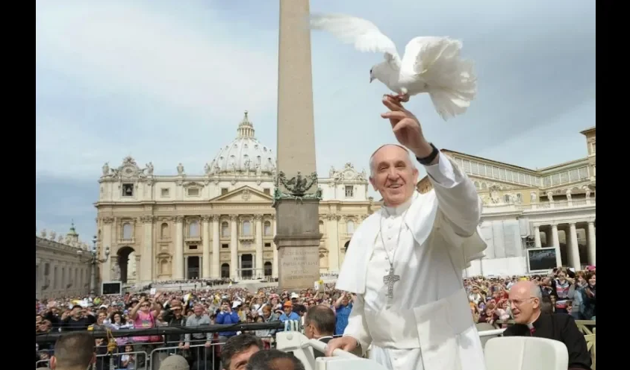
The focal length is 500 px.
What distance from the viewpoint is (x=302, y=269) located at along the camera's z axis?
13.5m

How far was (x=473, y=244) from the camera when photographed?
2.10 m

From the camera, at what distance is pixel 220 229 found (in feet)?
257

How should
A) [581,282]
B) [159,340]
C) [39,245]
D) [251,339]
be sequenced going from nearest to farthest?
[251,339], [159,340], [581,282], [39,245]

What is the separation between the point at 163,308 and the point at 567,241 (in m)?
50.0

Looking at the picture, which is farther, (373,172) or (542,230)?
(542,230)

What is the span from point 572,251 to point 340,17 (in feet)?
172

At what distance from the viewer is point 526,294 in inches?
138

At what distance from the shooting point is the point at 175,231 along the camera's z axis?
249 feet

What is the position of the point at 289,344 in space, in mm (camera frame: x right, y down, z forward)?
(-148, 917, 2850)

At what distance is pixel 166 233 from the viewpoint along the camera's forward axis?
76336mm

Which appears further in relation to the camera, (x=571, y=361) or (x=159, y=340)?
(x=159, y=340)

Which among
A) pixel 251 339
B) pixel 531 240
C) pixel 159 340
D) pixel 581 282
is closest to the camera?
pixel 251 339

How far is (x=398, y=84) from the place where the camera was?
1.69 metres

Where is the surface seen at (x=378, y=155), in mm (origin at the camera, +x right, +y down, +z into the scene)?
(290, -134, 2252)

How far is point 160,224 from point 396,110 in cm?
7830

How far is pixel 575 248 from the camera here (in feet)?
155

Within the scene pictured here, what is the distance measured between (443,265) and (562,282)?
12000 millimetres

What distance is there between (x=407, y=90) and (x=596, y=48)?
623 mm

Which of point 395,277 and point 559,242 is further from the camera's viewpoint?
point 559,242

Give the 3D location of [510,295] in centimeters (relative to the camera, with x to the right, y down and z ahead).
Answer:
(144, 81, 363)

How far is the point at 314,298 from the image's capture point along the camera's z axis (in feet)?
36.2

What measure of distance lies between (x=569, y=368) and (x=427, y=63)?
2284mm
